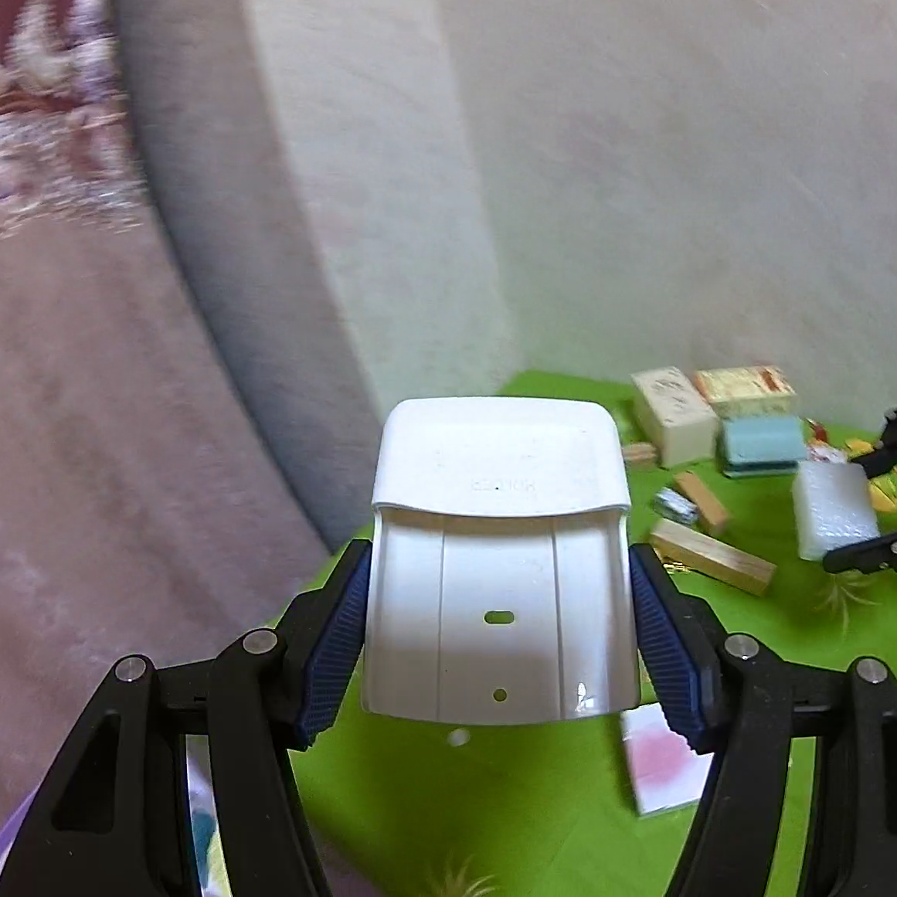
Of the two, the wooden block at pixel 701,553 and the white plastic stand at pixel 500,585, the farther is the wooden block.
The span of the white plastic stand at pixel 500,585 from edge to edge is 5.8 cm.
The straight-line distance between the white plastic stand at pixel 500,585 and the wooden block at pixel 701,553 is 28.7 cm.
